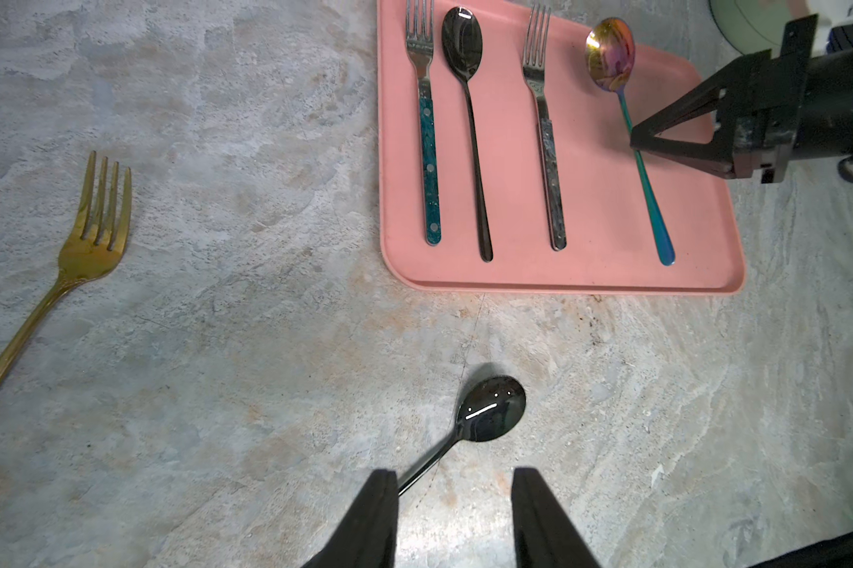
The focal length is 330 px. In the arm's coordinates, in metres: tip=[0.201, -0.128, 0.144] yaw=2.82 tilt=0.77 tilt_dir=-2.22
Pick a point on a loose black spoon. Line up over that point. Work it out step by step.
Loose black spoon: pixel (491, 411)
Spot straight below the gripper: (394, 426)
Gap right in the image ≈ 0.065 m
Gap up in the image ≈ 0.009 m
Image right, in the arm's axes = (cos(yaw), sin(yaw)) = (cos(2.82), sin(2.82)) = (-0.949, 0.316)
Image up, in the arm's axes = (-sin(yaw), cos(yaw)) = (-0.316, -0.949)
Move = gap right × image right + gap up × image up = 0.065 × (-0.949, 0.316) + 0.009 × (-0.316, -0.949) = (-0.065, 0.012) m
Target = tip + move = (0.201, -0.128) + (-0.065, 0.012) = (0.136, -0.116) m
Length of the move = √((-0.065)² + 0.012²) = 0.066 m
Lined up before the move (within 0.02 m)? 0.066 ≥ 0.02, so no
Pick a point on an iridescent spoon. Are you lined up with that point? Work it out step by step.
Iridescent spoon: pixel (610, 53)
Spot straight below the gripper: (394, 426)
Gap right in the image ≈ 0.182 m
Gap up in the image ≈ 0.308 m
Image right, in the arm's axes = (cos(yaw), sin(yaw)) = (cos(2.82), sin(2.82)) = (-0.949, 0.316)
Image up, in the arm's axes = (-sin(yaw), cos(yaw)) = (-0.316, -0.949)
Move = gap right × image right + gap up × image up = 0.182 × (-0.949, 0.316) + 0.308 × (-0.316, -0.949) = (-0.270, -0.235) m
Target = tip + move = (0.201, -0.128) + (-0.270, -0.235) = (-0.069, -0.363) m
Length of the move = √((-0.270)² + (-0.235)²) = 0.358 m
Lined up (within 0.02 m)? 0.358 ≥ 0.02, so no
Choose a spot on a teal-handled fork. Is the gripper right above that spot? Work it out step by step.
Teal-handled fork: pixel (427, 152)
Spot straight below the gripper: (394, 426)
Gap right in the image ≈ 0.016 m
Gap up in the image ≈ 0.195 m
Image right, in the arm's axes = (cos(yaw), sin(yaw)) = (cos(2.82), sin(2.82)) = (-0.949, 0.316)
Image up, in the arm's axes = (-sin(yaw), cos(yaw)) = (-0.316, -0.949)
Move = gap right × image right + gap up × image up = 0.016 × (-0.949, 0.316) + 0.195 × (-0.316, -0.949) = (-0.077, -0.180) m
Target = tip + move = (0.201, -0.128) + (-0.077, -0.180) = (0.124, -0.308) m
Length of the move = √((-0.077)² + (-0.180)²) = 0.196 m
Lined up (within 0.02 m)? 0.196 ≥ 0.02, so no
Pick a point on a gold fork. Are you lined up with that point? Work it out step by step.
Gold fork: pixel (94, 238)
Spot straight below the gripper: (394, 426)
Gap right in the image ≈ -0.180 m
Gap up in the image ≈ 0.104 m
Image right, in the arm's axes = (cos(yaw), sin(yaw)) = (cos(2.82), sin(2.82)) = (-0.949, 0.316)
Image up, in the arm's axes = (-sin(yaw), cos(yaw)) = (-0.316, -0.949)
Move = gap right × image right + gap up × image up = -0.180 × (-0.949, 0.316) + 0.104 × (-0.316, -0.949) = (0.138, -0.156) m
Target = tip + move = (0.201, -0.128) + (0.138, -0.156) = (0.339, -0.284) m
Length of the move = √(0.138² + (-0.156)²) = 0.208 m
Lined up (within 0.02 m)? 0.208 ≥ 0.02, so no
